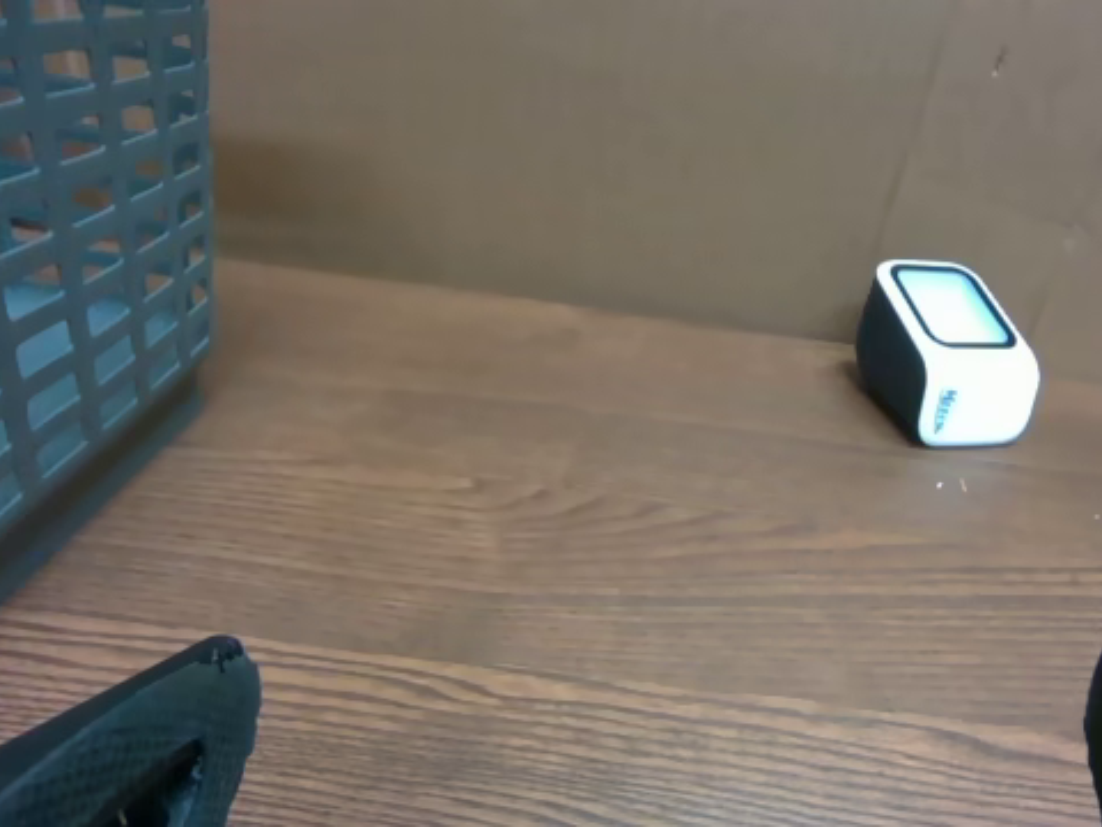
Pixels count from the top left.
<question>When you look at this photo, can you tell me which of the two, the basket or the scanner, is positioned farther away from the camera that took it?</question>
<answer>The scanner.</answer>
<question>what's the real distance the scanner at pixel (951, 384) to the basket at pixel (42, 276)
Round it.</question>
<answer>47 centimeters.</answer>
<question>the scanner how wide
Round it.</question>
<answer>12 centimeters.</answer>
